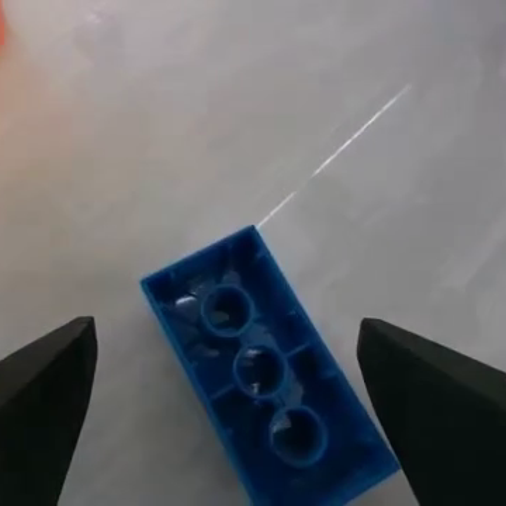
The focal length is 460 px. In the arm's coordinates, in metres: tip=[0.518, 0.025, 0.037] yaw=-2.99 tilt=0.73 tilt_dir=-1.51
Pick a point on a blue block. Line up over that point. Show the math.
Blue block: at (311, 456)
Going straight down, the gripper lands at: (230, 336)
Offset right in the image ≈ 0.018 m
Offset up in the image ≈ -0.027 m
Image right, in the arm's axes = (cos(yaw), sin(yaw)) = (cos(-2.99), sin(-2.99)) = (-0.989, -0.151)
Image up, in the arm's axes = (-sin(yaw), cos(yaw)) = (0.151, -0.989)
Move = offset right × image right + offset up × image up = 0.018 × (-0.989, -0.151) + (-0.027) × (0.151, -0.989) = (-0.022, 0.024) m
Goal = tip + move = (0.518, 0.025) + (-0.022, 0.024) = (0.496, 0.049) m
Distance to move = √((-0.022)² + 0.024²) = 0.033 m
Already lined up (within 0.02 m)? 0.033 ≥ 0.02, so no
